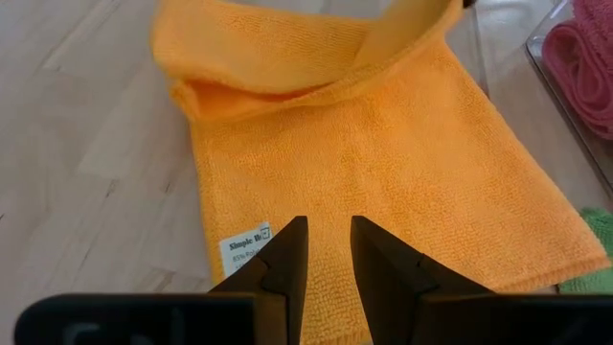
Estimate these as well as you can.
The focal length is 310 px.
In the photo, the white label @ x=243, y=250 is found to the left of the gripper.
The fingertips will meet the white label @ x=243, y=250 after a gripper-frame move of 3.8 cm to the left, 2.6 cm down and 2.3 cm forward.
